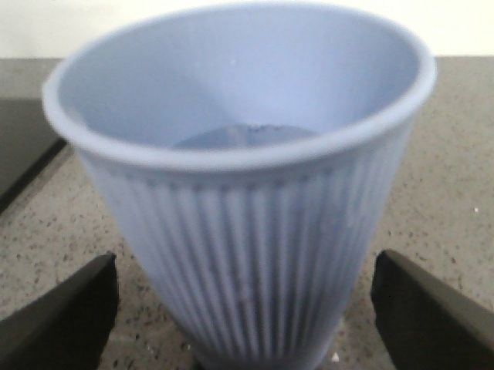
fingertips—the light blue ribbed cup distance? 0.057 m.
